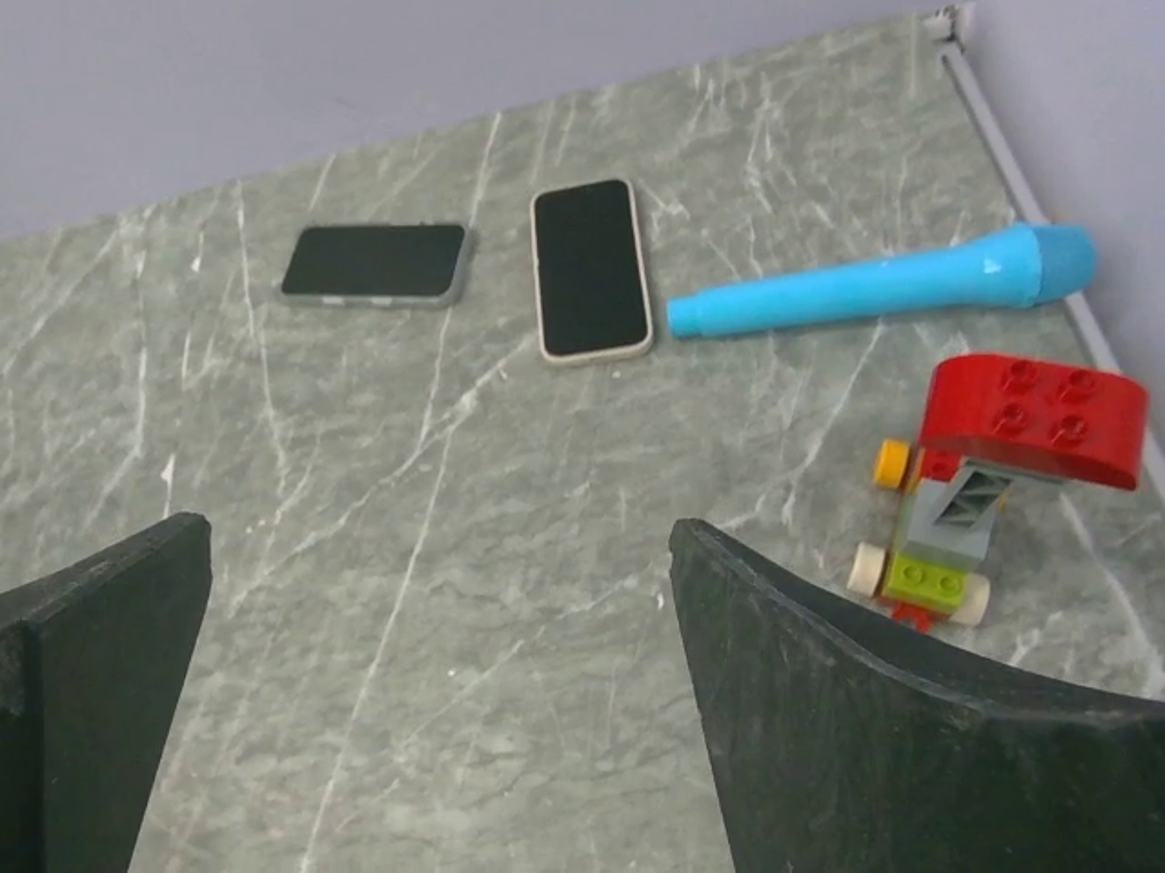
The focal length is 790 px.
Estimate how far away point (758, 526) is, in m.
0.459
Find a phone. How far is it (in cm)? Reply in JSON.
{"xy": [588, 255], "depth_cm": 56.1}
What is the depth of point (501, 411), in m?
0.537
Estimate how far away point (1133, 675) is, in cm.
38.1
